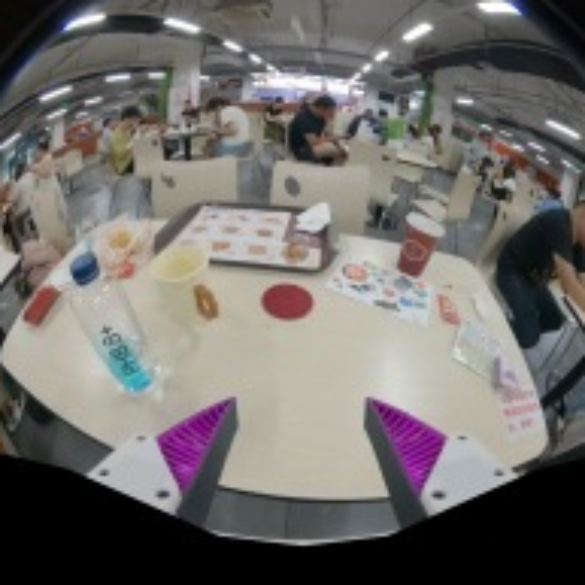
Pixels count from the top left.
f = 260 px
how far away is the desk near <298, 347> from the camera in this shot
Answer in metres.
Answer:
0.39 metres
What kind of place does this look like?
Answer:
A food court or cafeteria
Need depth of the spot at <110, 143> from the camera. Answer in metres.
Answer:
1.95 metres
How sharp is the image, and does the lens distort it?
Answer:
The image is somewhat soft and low in detail, with strong fisheye distortion and dark corners.
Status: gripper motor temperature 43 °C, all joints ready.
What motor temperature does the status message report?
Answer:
43 °C
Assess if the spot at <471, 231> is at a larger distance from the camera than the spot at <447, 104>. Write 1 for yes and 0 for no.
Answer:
0
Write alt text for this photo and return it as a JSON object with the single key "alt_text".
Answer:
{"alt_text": "Wide-angle view of a table in a busy food court, with a tray, cups, a plastic bottle and food litter on it, and two gripper fingers at the bottom edge."}
